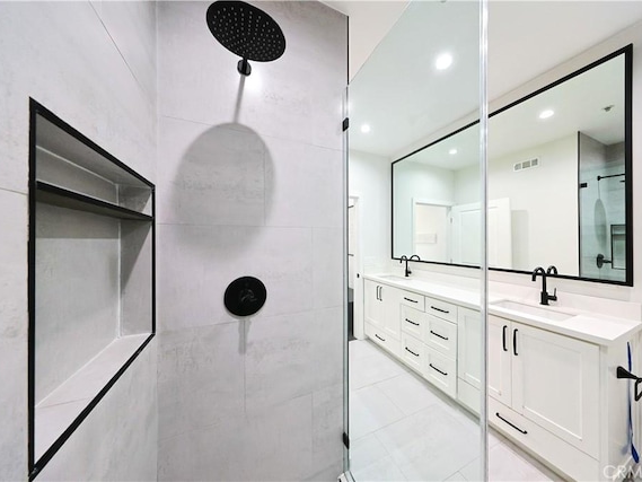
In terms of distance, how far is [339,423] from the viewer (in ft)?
3.91

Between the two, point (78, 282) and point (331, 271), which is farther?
point (331, 271)

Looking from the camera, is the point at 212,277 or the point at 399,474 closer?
the point at 212,277

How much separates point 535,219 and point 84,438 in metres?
2.64

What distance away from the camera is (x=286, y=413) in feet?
3.50

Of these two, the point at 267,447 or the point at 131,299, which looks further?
the point at 267,447

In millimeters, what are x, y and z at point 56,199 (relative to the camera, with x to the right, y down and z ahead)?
(-510, -80, 438)

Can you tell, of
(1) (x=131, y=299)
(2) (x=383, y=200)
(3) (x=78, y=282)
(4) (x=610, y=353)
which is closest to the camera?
(3) (x=78, y=282)

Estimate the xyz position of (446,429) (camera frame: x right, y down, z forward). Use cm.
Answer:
(68, 103, 126)

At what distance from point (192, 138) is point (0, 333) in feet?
2.73

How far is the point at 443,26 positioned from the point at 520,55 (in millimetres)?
1062

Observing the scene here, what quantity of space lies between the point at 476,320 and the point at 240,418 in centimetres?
113

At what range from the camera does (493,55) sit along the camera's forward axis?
5.52 ft

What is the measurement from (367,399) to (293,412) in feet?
2.23

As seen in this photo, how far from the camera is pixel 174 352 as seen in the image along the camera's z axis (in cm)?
90

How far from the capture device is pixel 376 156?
6.09 feet

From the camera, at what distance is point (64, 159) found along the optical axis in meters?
0.52

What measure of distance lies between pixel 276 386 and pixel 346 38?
1.80 m

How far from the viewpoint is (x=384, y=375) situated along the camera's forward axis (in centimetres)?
163

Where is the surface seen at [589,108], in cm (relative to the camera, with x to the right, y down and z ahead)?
(183, -90, 158)

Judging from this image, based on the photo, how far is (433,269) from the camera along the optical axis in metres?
1.50

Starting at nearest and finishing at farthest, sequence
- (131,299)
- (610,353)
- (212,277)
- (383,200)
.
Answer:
1. (131,299)
2. (212,277)
3. (610,353)
4. (383,200)

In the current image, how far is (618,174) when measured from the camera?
1.45 m
